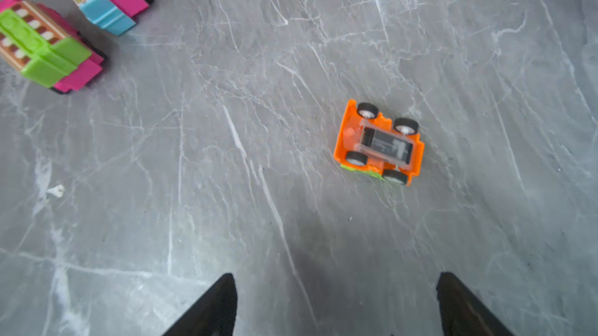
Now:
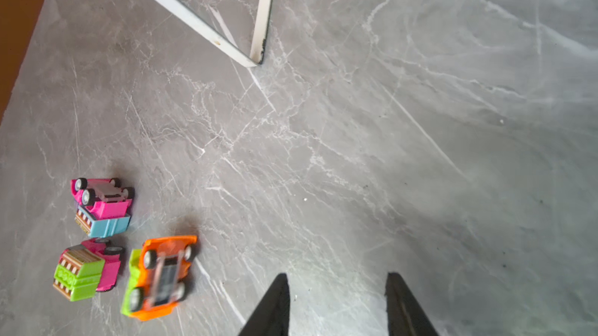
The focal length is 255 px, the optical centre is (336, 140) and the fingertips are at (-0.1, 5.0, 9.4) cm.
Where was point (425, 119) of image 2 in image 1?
[512, 136]
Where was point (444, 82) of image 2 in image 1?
[534, 119]
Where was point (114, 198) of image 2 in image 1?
out of view
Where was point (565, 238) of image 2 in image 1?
[568, 262]
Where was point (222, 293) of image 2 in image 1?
[258, 179]
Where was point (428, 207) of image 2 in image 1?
[493, 200]
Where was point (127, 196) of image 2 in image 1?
out of view
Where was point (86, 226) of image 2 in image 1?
out of view
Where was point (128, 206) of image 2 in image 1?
[141, 10]
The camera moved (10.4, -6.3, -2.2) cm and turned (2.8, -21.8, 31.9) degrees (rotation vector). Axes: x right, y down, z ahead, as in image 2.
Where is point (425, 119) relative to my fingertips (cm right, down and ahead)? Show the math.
Match in image 1: (512, 136)
Lens distortion: small
Corrected for the turn = (512, 136) rotated by (-2.8, 21.8, -31.9) degrees = (664, -18)
Parallax in x = 664 - 425 = 239 px
Pixels from centre = 664 - 336 = 328 px
Depth = (focal length * move right - pixels from centre * move ahead) / parallax = (255 * 10.4 - 328 * (-2.2)) / 239 = (2652 - (-721.6)) / 239 = 3373.6 / 239 = 14.1 cm
Right of the camera = (x - centre x) * depth / focal length = (425 - 336) * 14.1 / 255 = 4.9 cm
Down from the camera = (y - centre y) * depth / focal length = (119 - 140) * 14.1 / 255 = -1.2 cm
Offset = (right, down, depth) - fingertips = (4.9, -1.2, 14.1) - (-0.1, 5.0, 9.4) = (5.0, -6.2, 4.7) cm
Would closing now pinch that exact spot? no
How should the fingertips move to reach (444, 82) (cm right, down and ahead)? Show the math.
Match in image 1: (534, 119)
Lens distortion: small
Corrected for the turn = (534, 119) rotated by (-2.8, 21.8, -31.9) degrees = (686, -61)
Parallax in x = 686 - 444 = 242 px
Pixels from centre = 686 - 336 = 350 px
Depth = (focal length * move right - pixels from centre * move ahead) / parallax = (255 * 10.4 - 350 * (-2.2)) / 242 = (2652 - (-770)) / 242 = 3422 / 242 = 14.1 cm
Right of the camera ~ 6.0 cm
Down from the camera ~ -3.0 cm
Offset = (right, down, depth) - fingertips = (6.0, -3.0, 14.1) - (-0.1, 5.0, 9.4) = (6.1, -8.0, 4.7) cm
Would closing now pinch that exact spot? no
